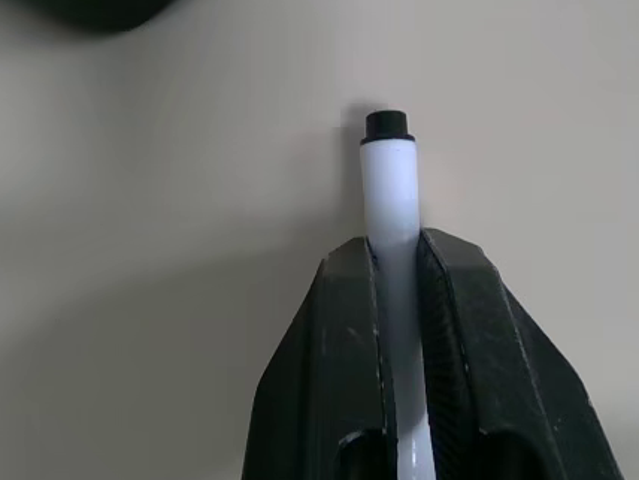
Between the surface at x=221, y=168 and the surface at x=469, y=250, the lens is nearest to the surface at x=469, y=250.
Measured point to point, the surface at x=130, y=275 and the white marker at x=388, y=178 are 5.4 centimeters apart.
The white marker at x=388, y=178 is at a depth of 9.5 centimeters.
Measured from the camera, the closer of the surface at x=130, y=275 and the surface at x=500, y=289 is the surface at x=500, y=289.
The depth at the surface at x=429, y=223 is 10.4 centimeters.
Looking through the camera, the surface at x=387, y=245 is about 9.6 centimeters away.
Measured from the camera, the surface at x=223, y=184 is 11.3 centimeters away.
